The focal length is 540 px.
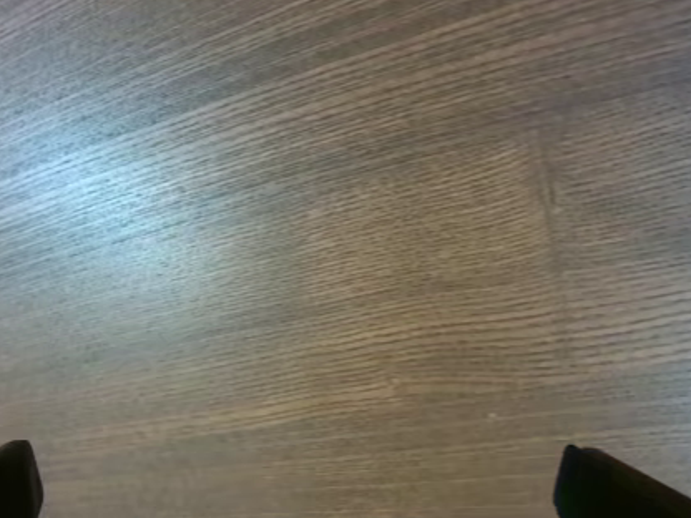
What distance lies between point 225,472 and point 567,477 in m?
0.218

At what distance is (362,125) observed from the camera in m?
0.214

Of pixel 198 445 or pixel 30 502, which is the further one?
pixel 198 445

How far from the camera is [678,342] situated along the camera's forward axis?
21.4 cm

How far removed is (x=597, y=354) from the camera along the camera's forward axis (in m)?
0.221

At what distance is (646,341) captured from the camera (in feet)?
0.708

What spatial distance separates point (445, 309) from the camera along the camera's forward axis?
22.8 centimetres

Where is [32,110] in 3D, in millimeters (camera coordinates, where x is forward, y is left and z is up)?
(239, 144, 68)

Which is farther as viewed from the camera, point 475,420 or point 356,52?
point 475,420

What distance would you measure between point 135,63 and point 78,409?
0.184m

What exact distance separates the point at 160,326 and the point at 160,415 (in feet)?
0.169

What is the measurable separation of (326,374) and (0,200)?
0.596 feet

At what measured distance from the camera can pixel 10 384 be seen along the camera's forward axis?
287 millimetres

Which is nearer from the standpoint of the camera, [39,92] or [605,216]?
[605,216]

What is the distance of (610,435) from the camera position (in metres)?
0.229

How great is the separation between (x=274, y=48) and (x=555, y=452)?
205mm

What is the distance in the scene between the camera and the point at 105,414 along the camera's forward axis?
0.916ft

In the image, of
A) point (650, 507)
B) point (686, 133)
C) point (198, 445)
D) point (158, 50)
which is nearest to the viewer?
point (650, 507)

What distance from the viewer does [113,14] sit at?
220 mm

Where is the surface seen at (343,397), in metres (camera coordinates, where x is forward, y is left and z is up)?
(0.249, 0.001, -0.064)

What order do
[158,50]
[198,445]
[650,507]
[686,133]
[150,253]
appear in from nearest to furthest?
[650,507] < [686,133] < [158,50] < [150,253] < [198,445]

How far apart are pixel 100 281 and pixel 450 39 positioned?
0.628 ft

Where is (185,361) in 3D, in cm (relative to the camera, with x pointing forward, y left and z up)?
(26.0, 7.9, -5.0)
